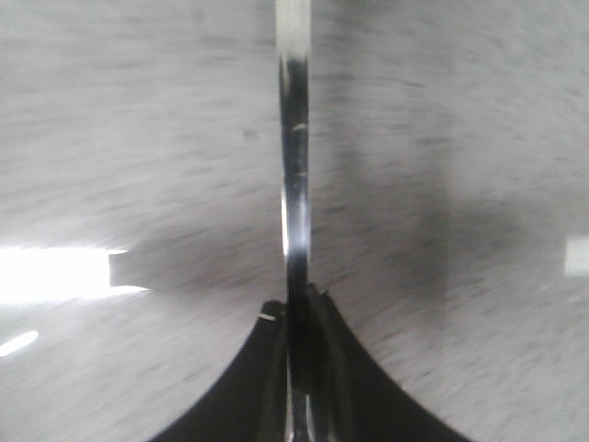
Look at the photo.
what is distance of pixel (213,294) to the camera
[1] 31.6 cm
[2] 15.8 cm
[2]
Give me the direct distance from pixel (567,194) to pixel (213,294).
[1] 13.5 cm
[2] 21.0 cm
[1]
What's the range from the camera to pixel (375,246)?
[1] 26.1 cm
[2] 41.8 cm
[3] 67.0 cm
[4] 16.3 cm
[4]
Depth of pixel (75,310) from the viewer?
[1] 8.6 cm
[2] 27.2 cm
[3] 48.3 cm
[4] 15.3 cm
[4]
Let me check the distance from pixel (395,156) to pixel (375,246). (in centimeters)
3.3 cm
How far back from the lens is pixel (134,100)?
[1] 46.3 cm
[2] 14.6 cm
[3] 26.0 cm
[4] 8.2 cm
[2]
